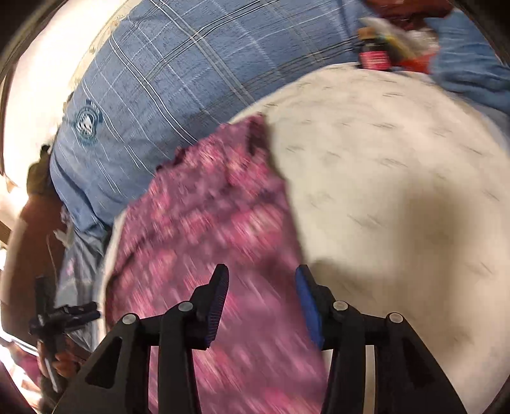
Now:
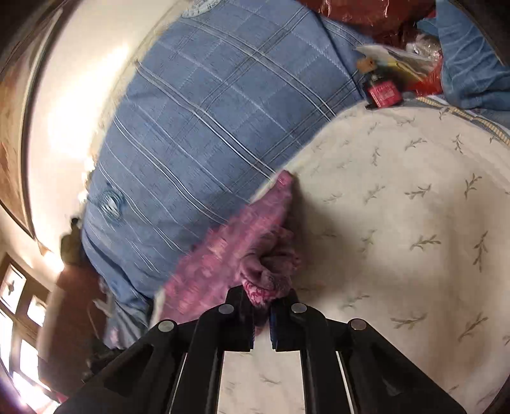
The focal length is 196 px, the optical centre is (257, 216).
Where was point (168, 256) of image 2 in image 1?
[133, 176]
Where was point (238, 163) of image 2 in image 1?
[222, 87]
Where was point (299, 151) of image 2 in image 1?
[282, 87]
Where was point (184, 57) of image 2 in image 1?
out of view
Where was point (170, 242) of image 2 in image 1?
[138, 161]
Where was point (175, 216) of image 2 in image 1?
[148, 134]
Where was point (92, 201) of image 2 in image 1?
[68, 120]
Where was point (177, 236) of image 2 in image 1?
[146, 154]
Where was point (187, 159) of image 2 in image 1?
[173, 78]
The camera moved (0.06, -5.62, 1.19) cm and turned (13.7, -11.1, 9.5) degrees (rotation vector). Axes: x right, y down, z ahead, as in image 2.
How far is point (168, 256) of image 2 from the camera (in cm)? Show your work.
In image 1: (133, 176)
Lens distortion: too large to triangulate
Estimated depth ≈ 51.1 cm
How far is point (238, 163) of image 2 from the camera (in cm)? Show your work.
In image 1: (222, 87)
Lens distortion: too large to triangulate
Estimated depth ≈ 36.0 cm
